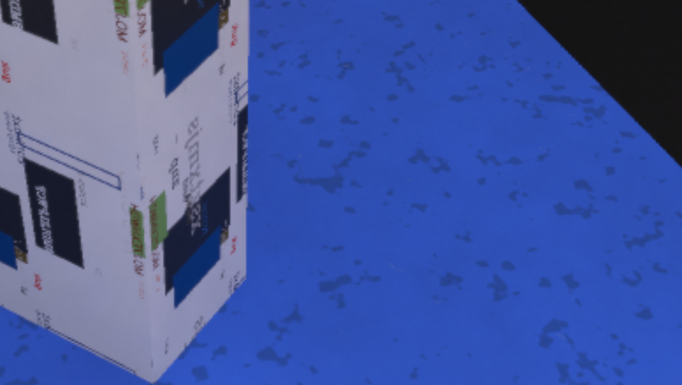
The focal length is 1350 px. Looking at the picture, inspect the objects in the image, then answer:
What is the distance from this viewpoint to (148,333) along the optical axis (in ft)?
1.576

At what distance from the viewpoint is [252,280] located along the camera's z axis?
543 mm

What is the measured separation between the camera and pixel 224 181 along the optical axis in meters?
0.488

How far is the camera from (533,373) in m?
0.516

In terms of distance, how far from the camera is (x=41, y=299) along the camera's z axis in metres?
0.505

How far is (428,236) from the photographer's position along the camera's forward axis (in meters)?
0.567

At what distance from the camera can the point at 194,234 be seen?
482mm
